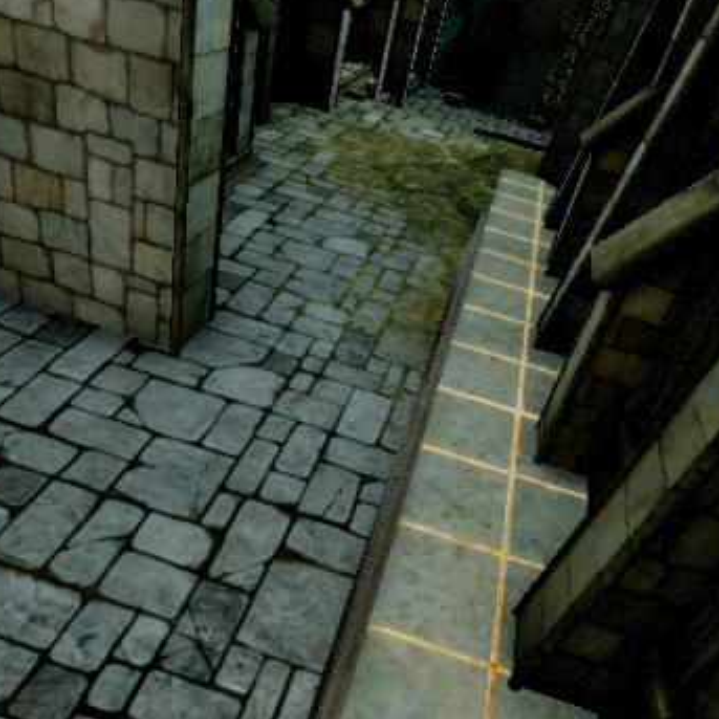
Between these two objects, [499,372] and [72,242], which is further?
[499,372]

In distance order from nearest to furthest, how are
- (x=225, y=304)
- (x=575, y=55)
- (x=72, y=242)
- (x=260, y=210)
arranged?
1. (x=72, y=242)
2. (x=225, y=304)
3. (x=260, y=210)
4. (x=575, y=55)

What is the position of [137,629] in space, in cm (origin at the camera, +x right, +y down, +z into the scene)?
(-157, 193, 462)

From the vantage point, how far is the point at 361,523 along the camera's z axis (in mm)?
5908

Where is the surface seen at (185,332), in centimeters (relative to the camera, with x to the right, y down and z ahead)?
(-194, -26, 759)

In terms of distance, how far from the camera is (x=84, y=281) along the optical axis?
7.46 m

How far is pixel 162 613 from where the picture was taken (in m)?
4.76

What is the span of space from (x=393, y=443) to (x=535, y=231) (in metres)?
7.12

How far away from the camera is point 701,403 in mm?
3614

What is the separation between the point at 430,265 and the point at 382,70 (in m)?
14.5

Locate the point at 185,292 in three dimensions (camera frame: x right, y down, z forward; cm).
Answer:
(-185, -67, 728)

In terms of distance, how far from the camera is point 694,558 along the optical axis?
3.60 metres

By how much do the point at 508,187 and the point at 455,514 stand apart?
10.4 m

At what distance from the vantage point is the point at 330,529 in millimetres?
5774

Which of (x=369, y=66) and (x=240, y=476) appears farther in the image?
(x=369, y=66)

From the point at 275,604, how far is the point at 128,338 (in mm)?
3865

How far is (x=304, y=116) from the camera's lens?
1710 cm

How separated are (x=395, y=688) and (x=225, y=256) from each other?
22.8 feet

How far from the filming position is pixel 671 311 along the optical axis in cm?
567

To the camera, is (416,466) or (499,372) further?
(499,372)

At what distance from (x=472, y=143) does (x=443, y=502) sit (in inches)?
570

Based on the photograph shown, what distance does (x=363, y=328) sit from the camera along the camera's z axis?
8.89m

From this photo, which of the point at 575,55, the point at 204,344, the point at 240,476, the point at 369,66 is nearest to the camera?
the point at 240,476
